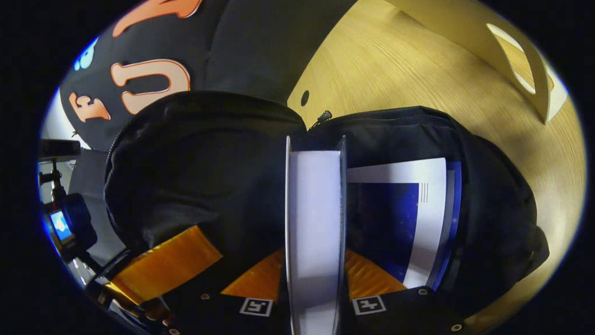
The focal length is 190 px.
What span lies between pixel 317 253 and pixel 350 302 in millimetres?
45

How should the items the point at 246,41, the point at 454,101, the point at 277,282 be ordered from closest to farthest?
the point at 277,282, the point at 454,101, the point at 246,41

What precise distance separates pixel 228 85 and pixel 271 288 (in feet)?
2.14

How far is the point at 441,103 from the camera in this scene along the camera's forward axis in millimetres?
134

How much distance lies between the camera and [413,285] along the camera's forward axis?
0.334ft

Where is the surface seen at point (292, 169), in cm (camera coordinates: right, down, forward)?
(-0.3, 0.1, 11.7)

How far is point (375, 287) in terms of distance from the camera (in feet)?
0.24

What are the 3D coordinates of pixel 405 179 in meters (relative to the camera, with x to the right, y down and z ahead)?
(0.087, 0.011, 0.132)

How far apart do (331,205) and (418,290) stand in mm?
78

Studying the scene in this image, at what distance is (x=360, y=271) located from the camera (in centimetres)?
9.6

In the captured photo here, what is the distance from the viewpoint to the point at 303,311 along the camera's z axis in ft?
0.30

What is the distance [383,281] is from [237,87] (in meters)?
0.68

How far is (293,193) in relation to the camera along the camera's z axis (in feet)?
0.37

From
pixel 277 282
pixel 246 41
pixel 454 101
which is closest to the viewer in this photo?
pixel 277 282

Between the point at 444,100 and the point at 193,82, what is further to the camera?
the point at 193,82

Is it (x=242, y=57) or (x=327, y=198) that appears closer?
(x=327, y=198)

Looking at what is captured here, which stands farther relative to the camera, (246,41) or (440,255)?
(246,41)

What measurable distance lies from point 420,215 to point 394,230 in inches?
1.19

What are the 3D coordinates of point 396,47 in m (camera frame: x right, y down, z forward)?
(0.134, -0.195, 0.179)

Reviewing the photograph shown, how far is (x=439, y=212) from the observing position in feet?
0.33

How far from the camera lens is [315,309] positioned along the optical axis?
9.2cm

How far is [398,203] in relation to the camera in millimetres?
136

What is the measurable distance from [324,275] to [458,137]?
15.9 cm
